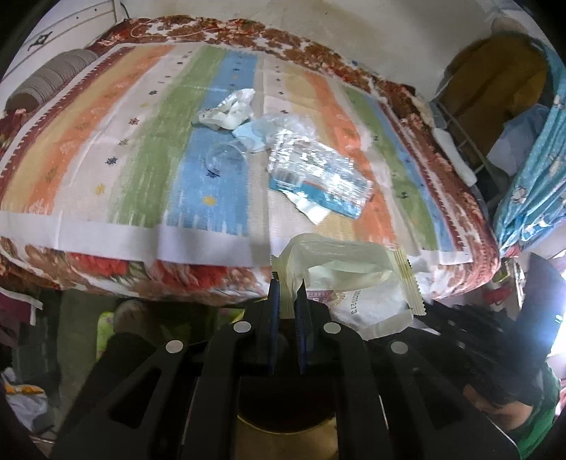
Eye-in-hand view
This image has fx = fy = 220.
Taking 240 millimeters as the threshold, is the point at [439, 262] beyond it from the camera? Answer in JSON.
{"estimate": true}
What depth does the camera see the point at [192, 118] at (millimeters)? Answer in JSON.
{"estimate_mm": 368}
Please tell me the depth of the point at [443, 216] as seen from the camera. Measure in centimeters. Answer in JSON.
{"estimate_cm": 56.8}
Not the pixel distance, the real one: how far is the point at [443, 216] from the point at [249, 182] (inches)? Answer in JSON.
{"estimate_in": 24.1}
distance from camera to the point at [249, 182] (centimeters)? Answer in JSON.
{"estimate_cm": 34.3}
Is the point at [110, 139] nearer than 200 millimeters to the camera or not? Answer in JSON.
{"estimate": false}
